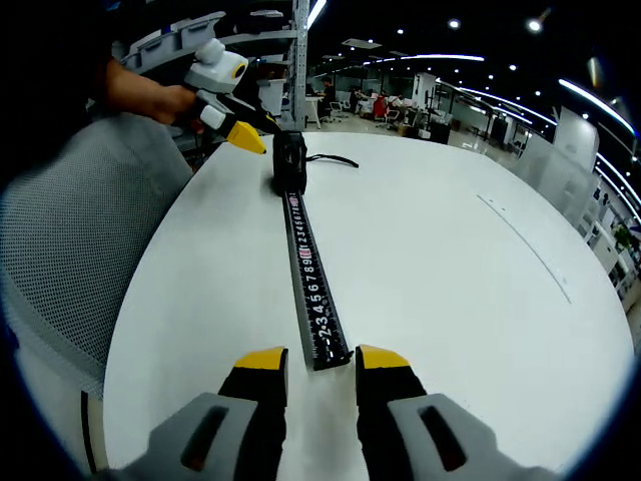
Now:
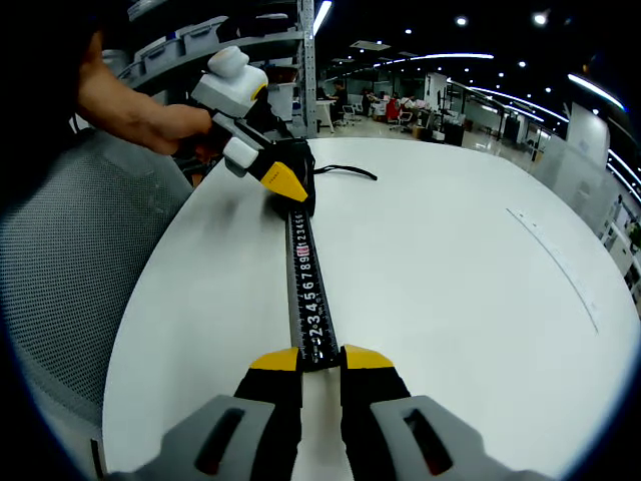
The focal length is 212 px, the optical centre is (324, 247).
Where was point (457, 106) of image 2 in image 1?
[444, 106]
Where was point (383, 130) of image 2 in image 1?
[369, 127]
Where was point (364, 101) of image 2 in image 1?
[351, 98]
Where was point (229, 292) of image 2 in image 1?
[235, 254]
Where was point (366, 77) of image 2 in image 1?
[355, 75]
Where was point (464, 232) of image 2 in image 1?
[438, 213]
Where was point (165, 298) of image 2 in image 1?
[174, 263]
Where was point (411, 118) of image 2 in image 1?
[397, 116]
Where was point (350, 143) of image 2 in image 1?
[337, 136]
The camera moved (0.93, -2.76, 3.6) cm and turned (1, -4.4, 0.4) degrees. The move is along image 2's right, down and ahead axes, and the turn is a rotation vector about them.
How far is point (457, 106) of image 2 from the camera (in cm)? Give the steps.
In image 1: (444, 106)
Lens distortion: too large to triangulate
Depth ≈ 390.5 cm
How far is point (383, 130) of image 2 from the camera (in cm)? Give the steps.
In image 1: (369, 127)
Lens distortion: too large to triangulate
Depth ≈ 401.3 cm
